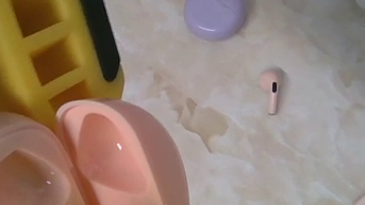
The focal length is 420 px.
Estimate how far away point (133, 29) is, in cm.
36.3
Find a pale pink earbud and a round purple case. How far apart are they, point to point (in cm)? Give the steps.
Pale pink earbud: at (273, 90), depth: about 30.5 cm
Round purple case: at (215, 10), depth: about 32.8 cm
Gap across the image: about 7.3 cm
Depth gap = 32.8 - 30.5 = 2.3 cm
Total distance = sqrt(gap across the image^2 + depth gap^2) = sqrt(7.3^2 + 2.3^2) = 7.7 cm
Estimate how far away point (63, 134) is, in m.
0.086
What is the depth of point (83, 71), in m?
0.093
